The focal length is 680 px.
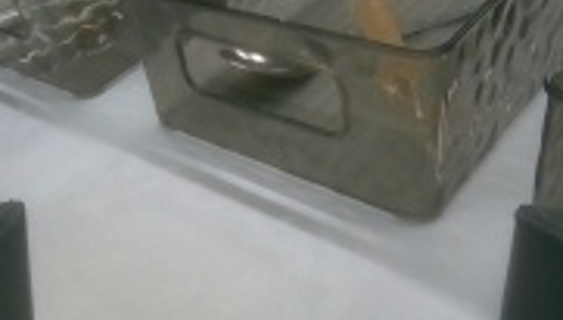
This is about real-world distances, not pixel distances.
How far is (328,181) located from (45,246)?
124 millimetres

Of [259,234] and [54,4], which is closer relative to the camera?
[259,234]

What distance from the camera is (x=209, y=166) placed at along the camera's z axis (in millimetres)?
311

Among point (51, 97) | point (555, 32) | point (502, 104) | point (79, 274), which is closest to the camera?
point (79, 274)

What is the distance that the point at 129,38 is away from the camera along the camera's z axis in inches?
14.90

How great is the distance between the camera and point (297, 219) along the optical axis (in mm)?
279

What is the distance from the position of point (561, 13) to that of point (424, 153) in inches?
4.51

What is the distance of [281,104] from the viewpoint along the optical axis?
1.116 ft

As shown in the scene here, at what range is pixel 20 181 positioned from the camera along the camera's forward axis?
1.044 feet

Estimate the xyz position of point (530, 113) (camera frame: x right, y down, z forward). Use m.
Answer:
(0.109, -0.020, 0.317)

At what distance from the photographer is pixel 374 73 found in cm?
23.5

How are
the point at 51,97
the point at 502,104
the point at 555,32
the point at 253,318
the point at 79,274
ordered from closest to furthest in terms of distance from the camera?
the point at 253,318, the point at 79,274, the point at 502,104, the point at 555,32, the point at 51,97

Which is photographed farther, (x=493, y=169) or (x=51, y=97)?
(x=51, y=97)

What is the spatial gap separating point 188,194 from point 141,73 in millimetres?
117

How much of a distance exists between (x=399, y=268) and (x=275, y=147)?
0.251 feet

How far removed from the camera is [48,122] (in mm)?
357

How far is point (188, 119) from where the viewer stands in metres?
0.322

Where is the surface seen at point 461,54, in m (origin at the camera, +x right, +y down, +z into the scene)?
(0.058, -0.034, 0.233)

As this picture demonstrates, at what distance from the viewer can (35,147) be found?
33.9 centimetres

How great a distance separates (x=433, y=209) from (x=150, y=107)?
0.533 feet

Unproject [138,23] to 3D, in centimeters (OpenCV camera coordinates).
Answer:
(-6.4, -6.1, 30.0)

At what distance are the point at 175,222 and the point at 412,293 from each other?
10.2 centimetres

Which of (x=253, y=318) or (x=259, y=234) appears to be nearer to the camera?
(x=253, y=318)
